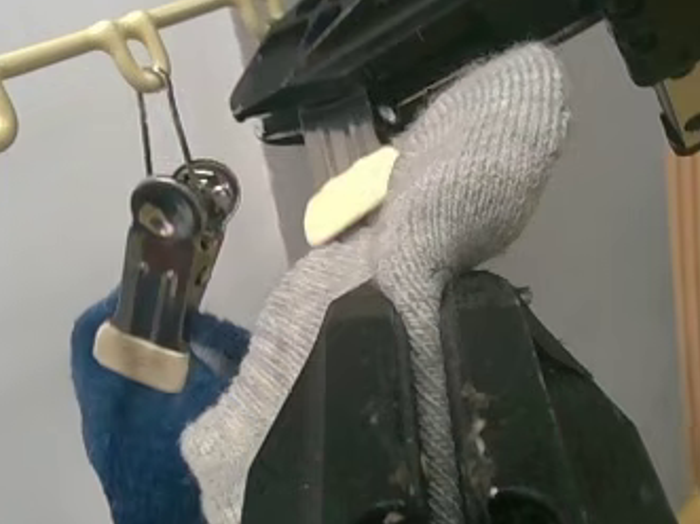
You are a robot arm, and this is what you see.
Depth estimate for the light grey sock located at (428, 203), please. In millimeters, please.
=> 96 mm
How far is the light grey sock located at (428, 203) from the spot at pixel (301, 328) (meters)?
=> 0.028 m
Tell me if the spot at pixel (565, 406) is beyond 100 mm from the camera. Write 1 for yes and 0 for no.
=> 0
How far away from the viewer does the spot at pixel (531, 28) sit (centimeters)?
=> 13.7 cm
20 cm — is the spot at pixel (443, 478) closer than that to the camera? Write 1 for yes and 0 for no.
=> 1
